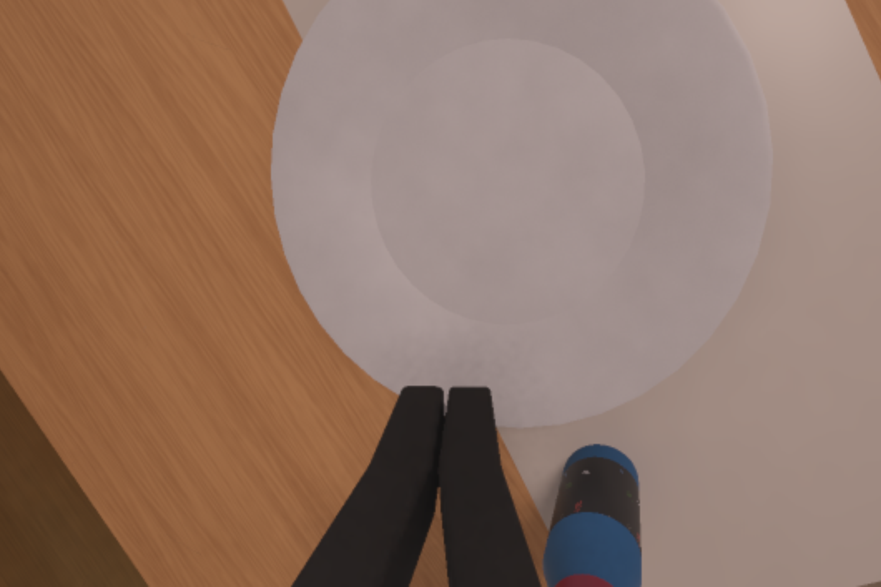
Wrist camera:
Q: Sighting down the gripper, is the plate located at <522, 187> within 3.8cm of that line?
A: yes
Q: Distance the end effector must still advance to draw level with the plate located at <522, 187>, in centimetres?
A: 19.6
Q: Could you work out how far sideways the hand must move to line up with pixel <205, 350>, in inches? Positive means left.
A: 7.3
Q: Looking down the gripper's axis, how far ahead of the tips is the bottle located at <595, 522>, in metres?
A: 0.084
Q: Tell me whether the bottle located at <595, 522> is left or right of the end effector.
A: right
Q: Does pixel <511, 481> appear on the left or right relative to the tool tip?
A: right
